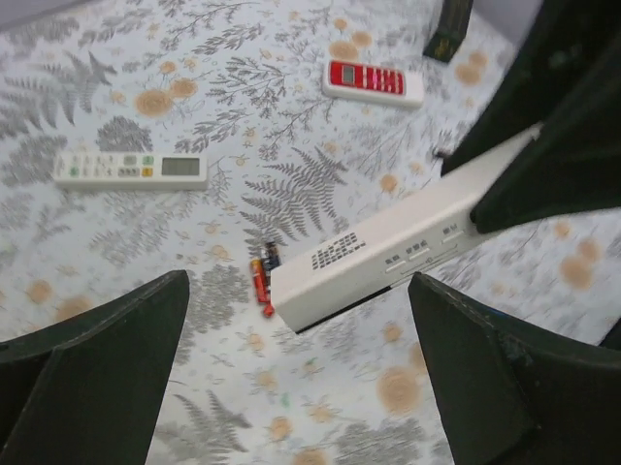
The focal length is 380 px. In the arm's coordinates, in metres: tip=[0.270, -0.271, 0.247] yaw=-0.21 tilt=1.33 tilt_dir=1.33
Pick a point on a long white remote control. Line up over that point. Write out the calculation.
Long white remote control: pixel (79, 170)
Where the gripper would land: (292, 297)
Error right in the image ≈ -0.195 m
Error up in the image ≈ 0.171 m
Image right, in the arm's axes = (cos(yaw), sin(yaw)) = (cos(-0.21), sin(-0.21)) = (0.978, -0.208)
Image up, in the arm's axes = (-sin(yaw), cos(yaw)) = (0.208, 0.978)
Move = error right × image right + error up × image up = -0.195 × (0.978, -0.208) + 0.171 × (0.208, 0.978) = (-0.155, 0.208) m
Goal = tip + move = (0.270, -0.271) + (-0.155, 0.208) = (0.115, -0.063) m
Distance to move = √((-0.155)² + 0.208²) = 0.259 m
Already lined up (within 0.02 m)? 0.259 ≥ 0.02, so no
